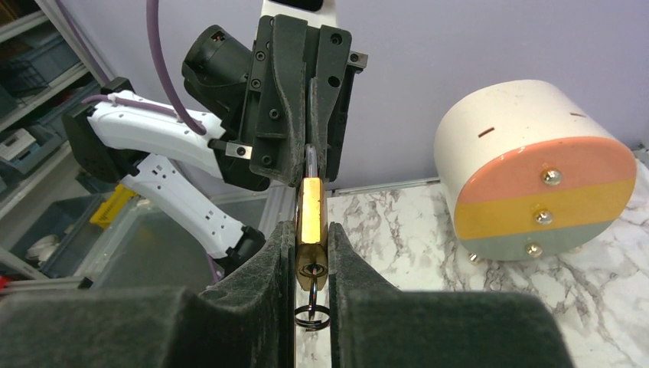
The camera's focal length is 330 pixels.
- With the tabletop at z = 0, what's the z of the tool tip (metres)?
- I'd estimate 0.432 m.
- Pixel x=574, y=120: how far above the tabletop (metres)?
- It's 0.250 m up.
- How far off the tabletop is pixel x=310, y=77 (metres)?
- It's 0.460 m up.
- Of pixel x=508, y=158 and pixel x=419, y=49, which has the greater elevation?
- Pixel x=419, y=49 is higher.
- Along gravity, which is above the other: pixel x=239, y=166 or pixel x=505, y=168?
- Pixel x=239, y=166 is higher.
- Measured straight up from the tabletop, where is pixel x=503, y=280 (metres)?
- Its height is 0.000 m.
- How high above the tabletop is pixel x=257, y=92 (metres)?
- It's 0.455 m up.
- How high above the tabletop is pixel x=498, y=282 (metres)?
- It's 0.000 m up.
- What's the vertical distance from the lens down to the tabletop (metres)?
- The camera is at 0.540 m.
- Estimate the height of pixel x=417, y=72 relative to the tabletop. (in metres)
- Its height is 0.243 m.
